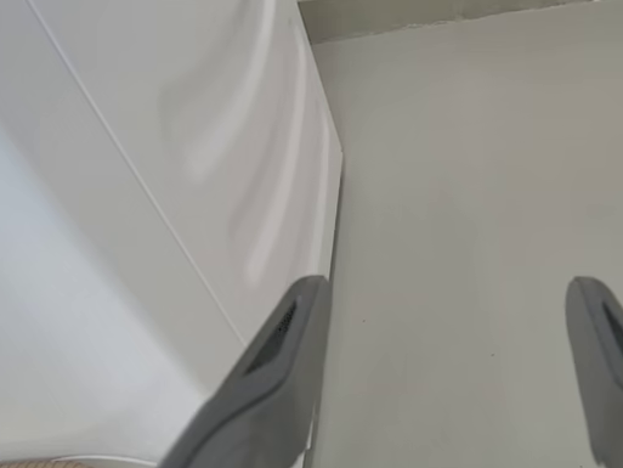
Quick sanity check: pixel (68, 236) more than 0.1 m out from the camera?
yep
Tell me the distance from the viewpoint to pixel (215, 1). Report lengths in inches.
16 in
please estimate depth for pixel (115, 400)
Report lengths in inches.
14 in
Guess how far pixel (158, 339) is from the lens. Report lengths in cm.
31 cm
